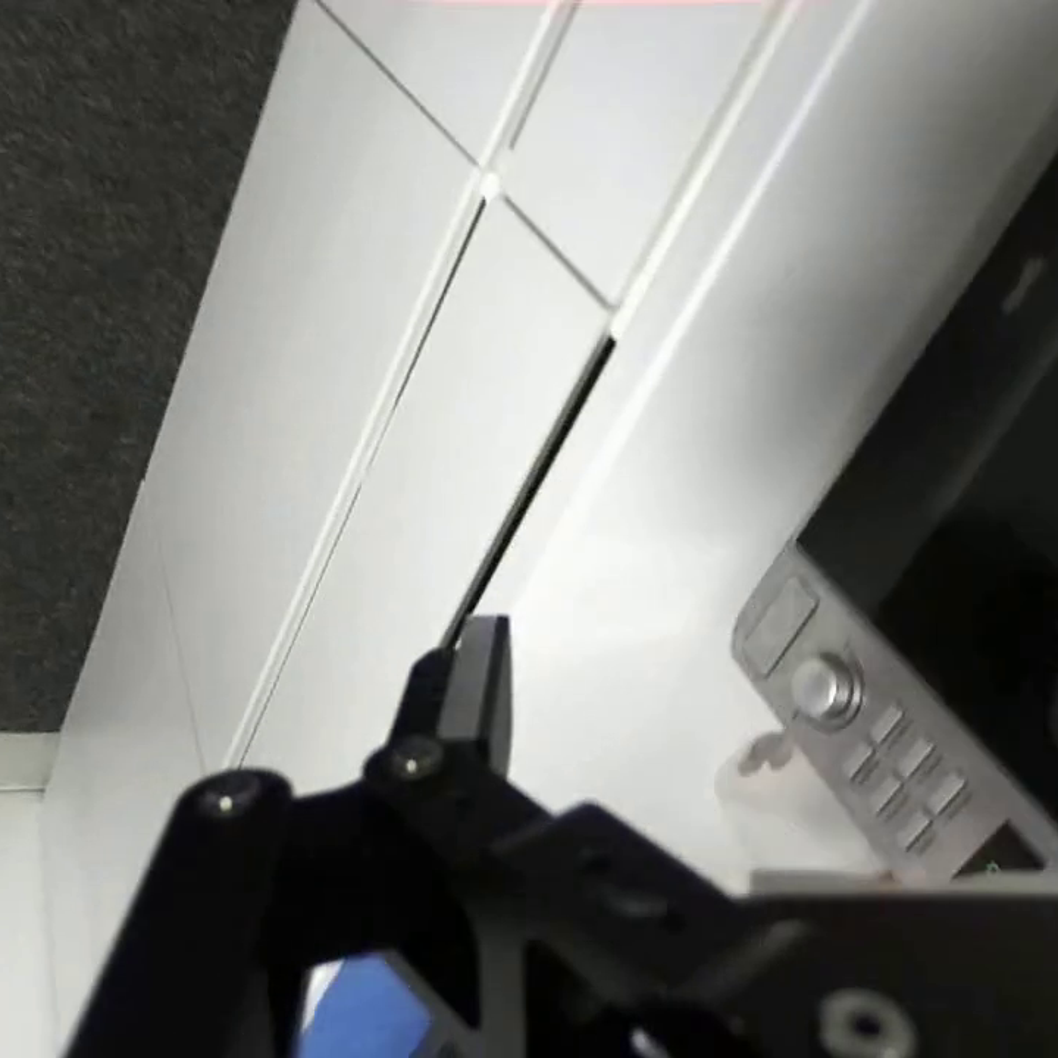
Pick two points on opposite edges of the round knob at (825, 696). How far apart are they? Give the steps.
True size ≈ 3.6 cm
Edge pixels: (825, 654), (825, 726)
Apparent size = 726 - 654 = 72 px
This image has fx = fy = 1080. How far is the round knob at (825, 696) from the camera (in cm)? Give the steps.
Depth = focal length · true size / apparent size = 1080 · 3.6 / 72 = 54.0 cm
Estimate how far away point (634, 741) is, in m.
0.667
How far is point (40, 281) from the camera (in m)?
1.292
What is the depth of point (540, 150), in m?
0.614
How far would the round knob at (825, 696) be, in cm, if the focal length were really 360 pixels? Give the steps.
Depth = focal length · true size / apparent size = 360 · 3.6 / 72 = 18.0 cm
